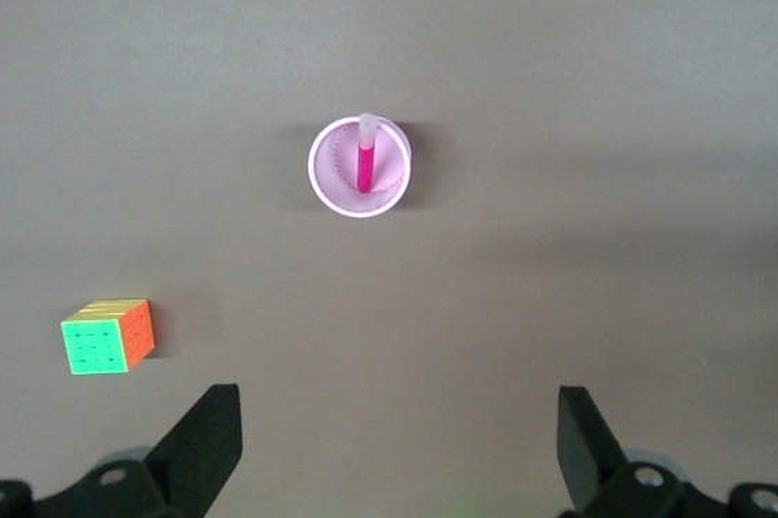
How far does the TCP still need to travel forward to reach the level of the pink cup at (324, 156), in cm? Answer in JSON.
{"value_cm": 36.4}
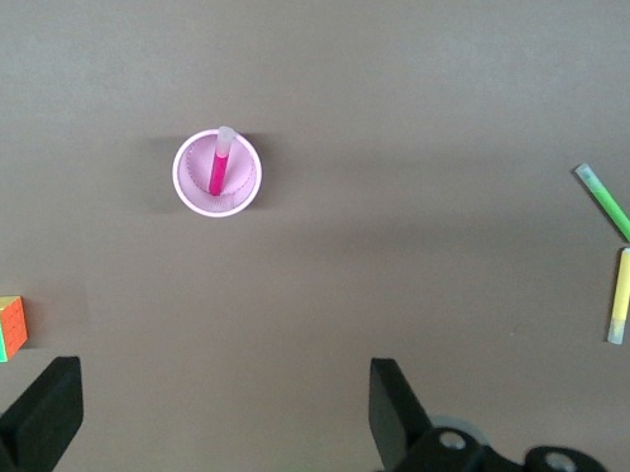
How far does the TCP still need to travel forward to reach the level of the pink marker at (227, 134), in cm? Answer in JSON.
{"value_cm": 33.3}
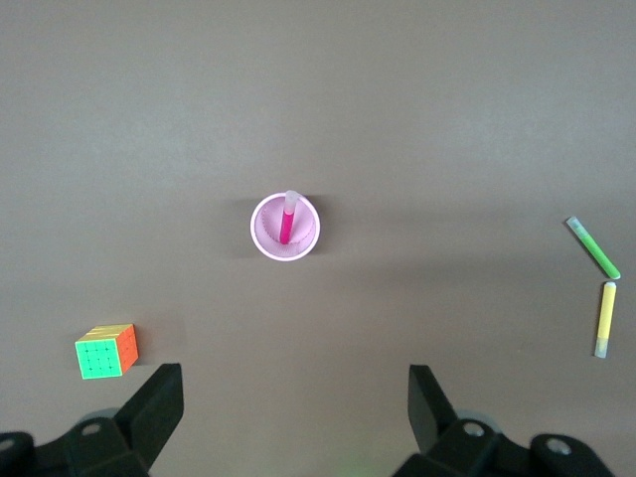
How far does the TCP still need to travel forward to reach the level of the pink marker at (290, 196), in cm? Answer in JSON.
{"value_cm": 33.0}
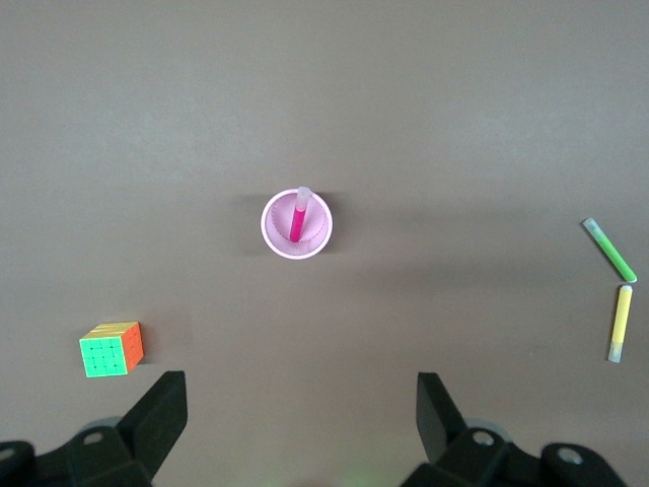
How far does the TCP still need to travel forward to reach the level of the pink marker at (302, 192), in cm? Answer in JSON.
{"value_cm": 33.4}
